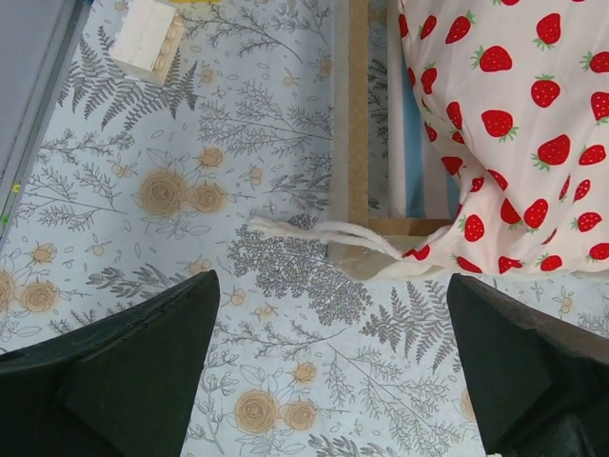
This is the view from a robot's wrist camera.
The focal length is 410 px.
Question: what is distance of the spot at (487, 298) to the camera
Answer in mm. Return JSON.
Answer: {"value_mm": 110}

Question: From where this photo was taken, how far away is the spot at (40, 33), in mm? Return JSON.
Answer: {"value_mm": 424}

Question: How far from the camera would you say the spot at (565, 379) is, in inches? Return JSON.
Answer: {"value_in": 2.7}

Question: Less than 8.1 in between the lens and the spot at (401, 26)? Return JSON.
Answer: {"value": false}

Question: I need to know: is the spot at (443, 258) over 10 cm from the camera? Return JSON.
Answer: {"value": true}

